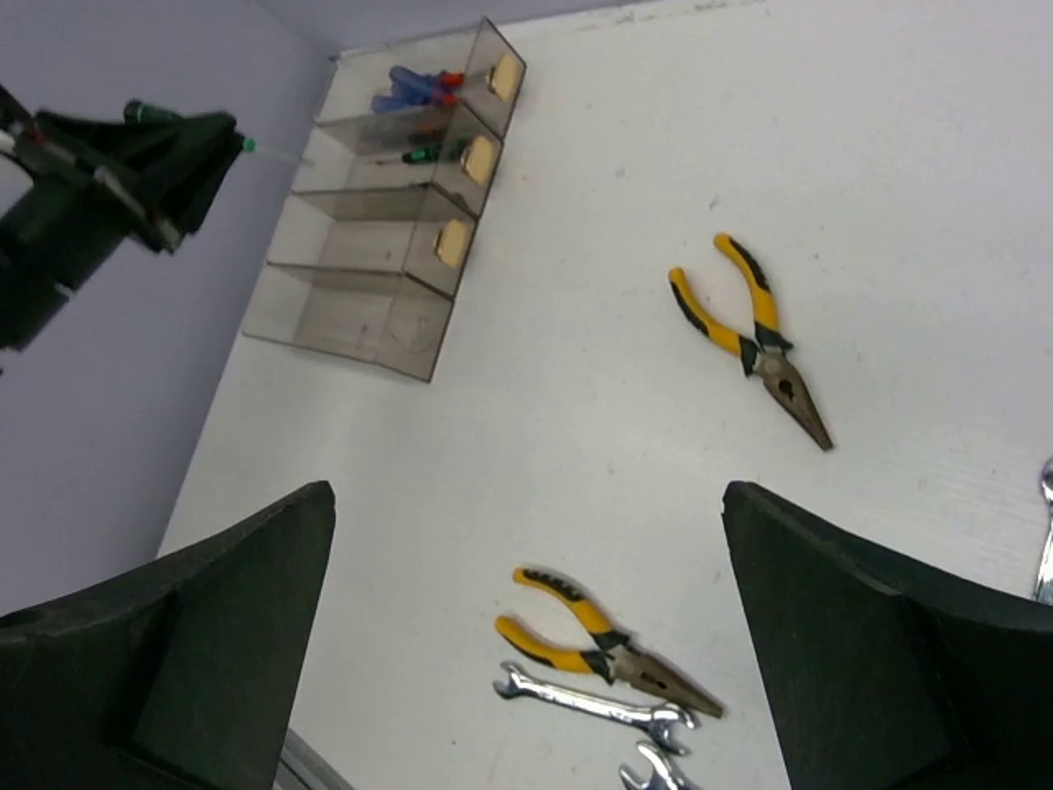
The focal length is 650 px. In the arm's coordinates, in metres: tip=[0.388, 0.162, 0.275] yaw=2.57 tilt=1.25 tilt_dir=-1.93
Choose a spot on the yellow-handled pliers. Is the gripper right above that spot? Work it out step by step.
Yellow-handled pliers: at (762, 354)
Where the gripper would land: (803, 576)
Error right in the picture ≈ -0.002 m
Error up in the picture ≈ 0.134 m
Picture right, in the arm's axes = (cos(yaw), sin(yaw)) = (cos(2.57), sin(2.57)) = (-0.841, 0.541)
Picture up, in the arm's axes = (-sin(yaw), cos(yaw)) = (-0.541, -0.841)
Move = error right × picture right + error up × picture up = -0.002 × (-0.841, 0.541) + 0.134 × (-0.541, -0.841) = (-0.071, -0.114) m
Target = tip + move = (0.388, 0.162) + (-0.071, -0.114) = (0.317, 0.048) m
Length of the move = √((-0.071)² + (-0.114)²) = 0.134 m
Lined up (within 0.02 m)? 0.134 ≥ 0.02, so no
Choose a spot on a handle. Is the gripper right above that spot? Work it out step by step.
Handle: at (765, 313)
Where the gripper would land: (803, 576)
Error right in the picture ≈ 0.004 m
Error up in the picture ≈ 0.161 m
Picture right, in the arm's axes = (cos(yaw), sin(yaw)) = (cos(2.57), sin(2.57)) = (-0.841, 0.541)
Picture up, in the arm's axes = (-sin(yaw), cos(yaw)) = (-0.541, -0.841)
Move = error right × picture right + error up × picture up = 0.004 × (-0.841, 0.541) + 0.161 × (-0.541, -0.841) = (-0.090, -0.133) m
Target = tip + move = (0.388, 0.162) + (-0.090, -0.133) = (0.298, 0.029) m
Length of the move = √((-0.090)² + (-0.133)²) = 0.161 m
Lined up (within 0.02 m)? 0.161 ≥ 0.02, so no
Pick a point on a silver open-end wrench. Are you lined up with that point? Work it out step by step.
Silver open-end wrench: at (655, 720)
Where the gripper would land: (803, 576)
Error right in the picture ≈ -0.098 m
Error up in the picture ≈ -0.080 m
Picture right, in the arm's axes = (cos(yaw), sin(yaw)) = (cos(2.57), sin(2.57)) = (-0.841, 0.541)
Picture up, in the arm's axes = (-sin(yaw), cos(yaw)) = (-0.541, -0.841)
Move = error right × picture right + error up × picture up = -0.098 × (-0.841, 0.541) + (-0.080) × (-0.541, -0.841) = (0.126, 0.014) m
Target = tip + move = (0.388, 0.162) + (0.126, 0.014) = (0.514, 0.176) m
Length of the move = √(0.126² + 0.014²) = 0.127 m
Lined up (within 0.02 m)? 0.127 ≥ 0.02, so no
